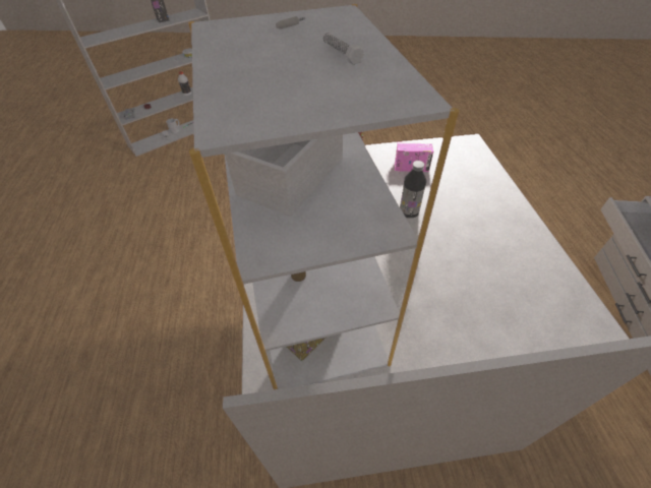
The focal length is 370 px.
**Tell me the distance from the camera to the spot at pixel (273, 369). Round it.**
Its depth is about 0.83 m.

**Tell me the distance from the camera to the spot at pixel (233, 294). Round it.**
Its depth is about 1.92 m.

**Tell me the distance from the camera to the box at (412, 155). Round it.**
Its depth is about 1.25 m.

